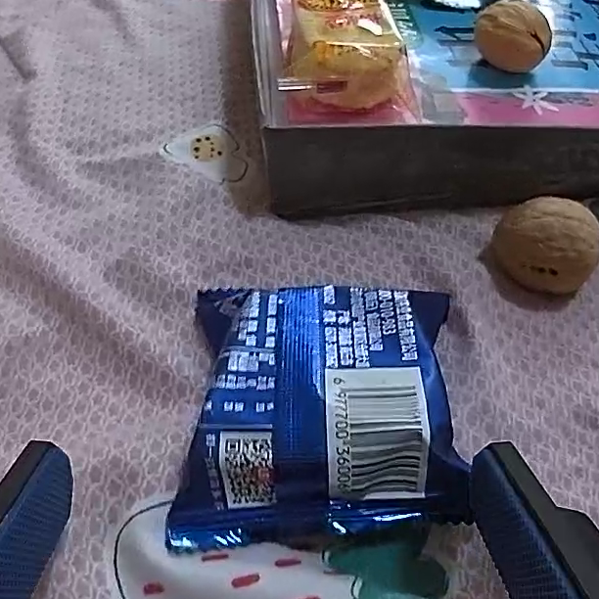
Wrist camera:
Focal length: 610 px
**In photo terms, if a rope tied to the walnut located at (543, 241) is pulled rightwards, does the walnut move toward the centre or away from the centre?**
away from the centre

**Suppose someone exchanges the positions of the walnut and the blue snack packet located at (326, 431); where would the walnut sit relative to the blue snack packet located at (326, 431) in the photo, right or left?**
left

**Along a one-metre shelf, which could you line up more of, end to end: the blue snack packet located at (326, 431) or the walnut?**
the walnut

**Which would take less wrapping paper to cover completely, the blue snack packet located at (326, 431) or the walnut?**
the walnut

**In a top-to-bottom list of what's in the photo, would the blue snack packet located at (326, 431) be placed after the walnut?**
yes

